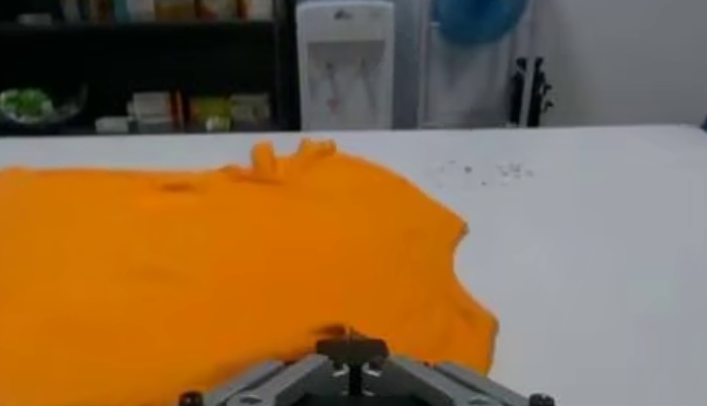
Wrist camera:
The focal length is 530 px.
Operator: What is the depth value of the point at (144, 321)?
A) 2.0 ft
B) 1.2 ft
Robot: B
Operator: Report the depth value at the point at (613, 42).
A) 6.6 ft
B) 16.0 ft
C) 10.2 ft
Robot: A
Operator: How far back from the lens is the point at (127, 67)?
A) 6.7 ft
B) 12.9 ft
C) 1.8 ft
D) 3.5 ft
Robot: A
